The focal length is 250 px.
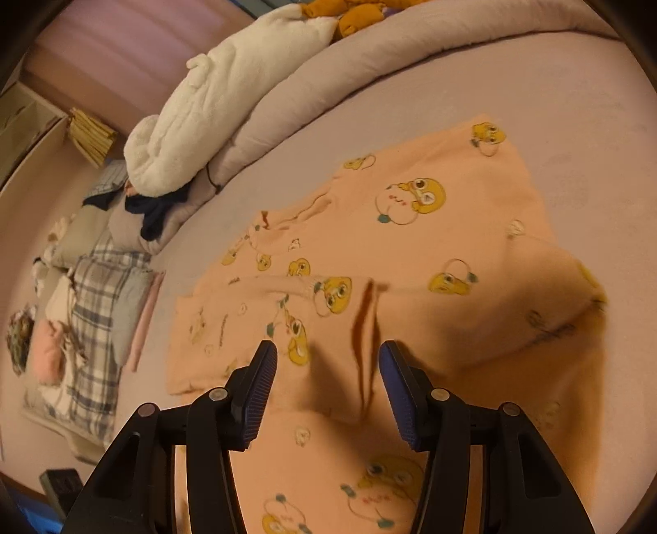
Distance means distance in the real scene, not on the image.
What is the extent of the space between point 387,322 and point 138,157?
0.561m

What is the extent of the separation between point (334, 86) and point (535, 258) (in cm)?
33.2

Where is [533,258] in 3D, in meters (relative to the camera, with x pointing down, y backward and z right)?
(-0.011, -0.088, 0.095)

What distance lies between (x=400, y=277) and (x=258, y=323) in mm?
112

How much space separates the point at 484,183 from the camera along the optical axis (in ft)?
0.394

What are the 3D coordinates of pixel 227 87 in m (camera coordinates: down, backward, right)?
(-0.324, -0.304, -0.166)

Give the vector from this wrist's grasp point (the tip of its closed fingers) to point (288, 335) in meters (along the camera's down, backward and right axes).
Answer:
(-0.001, -0.032, -0.027)

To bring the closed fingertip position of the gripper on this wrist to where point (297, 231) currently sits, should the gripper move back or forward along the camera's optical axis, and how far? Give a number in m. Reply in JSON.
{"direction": "forward", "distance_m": 0.086}

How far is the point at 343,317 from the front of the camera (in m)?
0.135

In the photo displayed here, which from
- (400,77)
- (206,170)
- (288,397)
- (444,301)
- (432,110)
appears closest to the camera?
(444,301)

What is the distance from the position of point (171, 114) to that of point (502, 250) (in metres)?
0.512

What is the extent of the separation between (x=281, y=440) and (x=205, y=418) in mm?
96

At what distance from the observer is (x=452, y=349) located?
0.099 meters

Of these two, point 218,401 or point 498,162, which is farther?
point 498,162

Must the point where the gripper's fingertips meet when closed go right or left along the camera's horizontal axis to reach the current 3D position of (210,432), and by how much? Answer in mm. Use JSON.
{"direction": "left", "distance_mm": 34}

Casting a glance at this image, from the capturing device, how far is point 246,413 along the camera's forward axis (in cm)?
7.2

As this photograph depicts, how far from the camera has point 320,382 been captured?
135mm

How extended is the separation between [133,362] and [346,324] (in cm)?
57.5

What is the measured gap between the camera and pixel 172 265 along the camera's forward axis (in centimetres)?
49.6

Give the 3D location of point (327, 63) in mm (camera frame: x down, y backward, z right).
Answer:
(-307, -258, 1)

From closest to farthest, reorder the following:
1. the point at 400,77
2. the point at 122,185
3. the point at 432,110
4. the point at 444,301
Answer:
the point at 444,301
the point at 432,110
the point at 400,77
the point at 122,185

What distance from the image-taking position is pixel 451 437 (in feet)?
0.178

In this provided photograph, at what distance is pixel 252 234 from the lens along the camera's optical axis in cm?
26.3

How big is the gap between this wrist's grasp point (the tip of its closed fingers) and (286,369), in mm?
41

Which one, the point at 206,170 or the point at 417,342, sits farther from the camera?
the point at 206,170

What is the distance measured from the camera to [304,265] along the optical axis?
7.54 inches

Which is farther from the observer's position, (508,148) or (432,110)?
(432,110)
